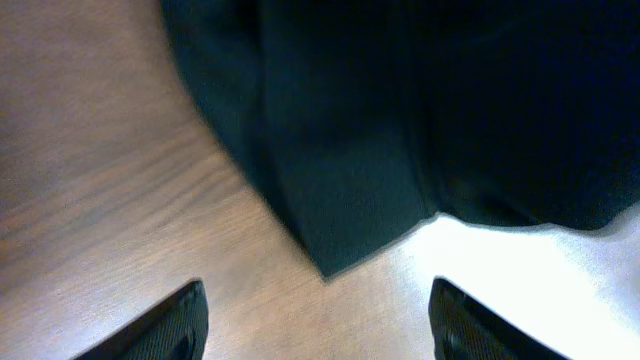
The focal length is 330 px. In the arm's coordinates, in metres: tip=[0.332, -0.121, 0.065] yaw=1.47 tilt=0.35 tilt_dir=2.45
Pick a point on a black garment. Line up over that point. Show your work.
Black garment: at (396, 110)
Going straight down, the gripper lands at: (290, 223)
Error right in the picture ≈ 0.054 m
Error up in the picture ≈ 0.058 m
Picture right, in the arm's axes = (cos(yaw), sin(yaw)) = (cos(1.47), sin(1.47)) = (0.101, 0.995)
Picture up, in the arm's axes = (-sin(yaw), cos(yaw)) = (-0.995, 0.101)
Move = error right * picture right + error up * picture up = 0.054 * (0.101, 0.995) + 0.058 * (-0.995, 0.101) = (-0.052, 0.060) m
New position = tip + move = (0.332, -0.121) + (-0.052, 0.060) = (0.280, -0.061) m
Distance to move = sqrt((-0.052)^2 + 0.060^2) = 0.079 m
Already lined up (within 0.02 m)? 0.079 >= 0.02, so no
